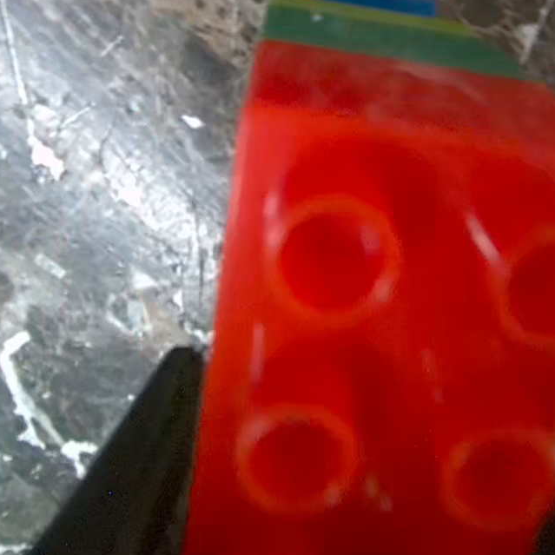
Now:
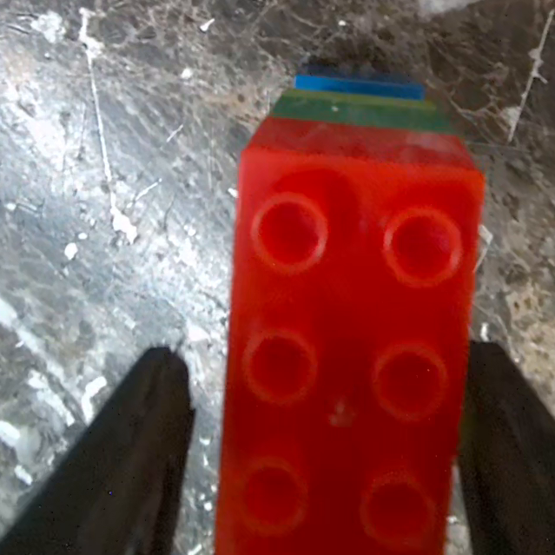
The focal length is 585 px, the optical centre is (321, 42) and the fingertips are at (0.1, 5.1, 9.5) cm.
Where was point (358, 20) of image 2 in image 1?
out of view
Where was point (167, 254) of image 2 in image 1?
[103, 193]
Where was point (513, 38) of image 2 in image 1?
out of view
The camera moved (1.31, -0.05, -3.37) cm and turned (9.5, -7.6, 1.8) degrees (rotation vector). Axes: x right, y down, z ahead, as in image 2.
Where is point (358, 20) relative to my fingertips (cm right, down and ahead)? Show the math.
Same point in image 1: out of view, so can't triangulate
Depth ≈ 16.0 cm
Right of the camera = (x - centre x) × depth / focal length = (358 - 321) × 16.0 / 585 = 1.0 cm
Down from the camera = (y - centre y) × depth / focal length = (20 - 42) × 16.0 / 585 = -0.6 cm
Offset = (right, down, depth) - fingertips = (1.0, -0.6, 16.0) - (0.1, 5.1, 9.5) = (0.9, -5.7, 6.5) cm
If I closed now, would that point be between the fingertips? no
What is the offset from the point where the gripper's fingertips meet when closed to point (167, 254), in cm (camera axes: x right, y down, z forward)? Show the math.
Same point in image 1: (103, 193)
Lens distortion: small, but non-square pixels can throw off triangulation
Depth ≈ 16.7 cm
Right of the camera ≈ -4.4 cm
Down from the camera ≈ 5.7 cm
Offset = (right, down, depth) - fingertips = (-4.4, 5.7, 16.7) - (0.1, 5.1, 9.5) = (-4.5, 0.6, 7.2) cm
If I closed now, would that point be between the fingertips? no
